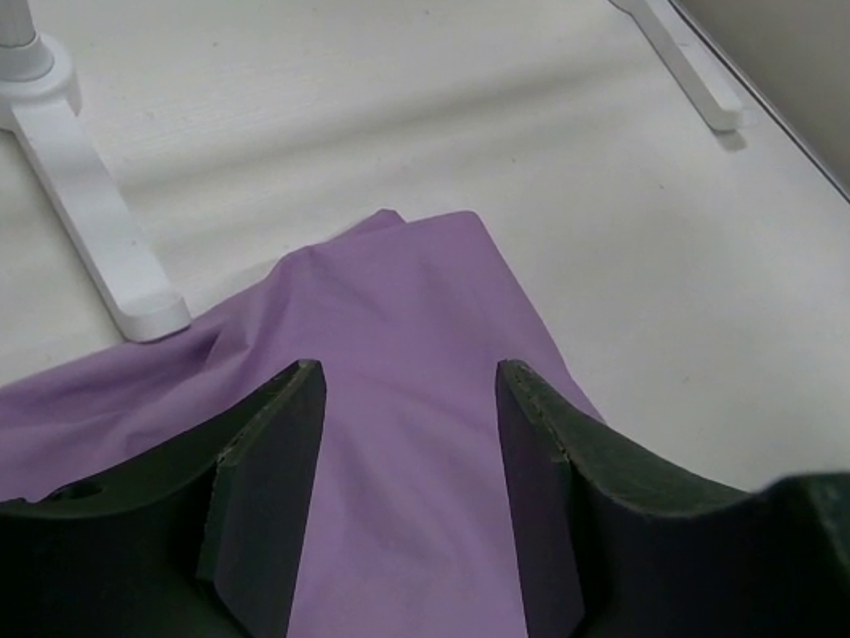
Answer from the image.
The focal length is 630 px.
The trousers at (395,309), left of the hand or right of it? Left
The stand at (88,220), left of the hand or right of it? Left
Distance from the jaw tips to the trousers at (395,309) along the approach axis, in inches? 5.4 inches
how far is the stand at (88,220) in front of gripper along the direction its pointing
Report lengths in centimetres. 15.6 centimetres
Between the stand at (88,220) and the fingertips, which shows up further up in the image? The stand at (88,220)
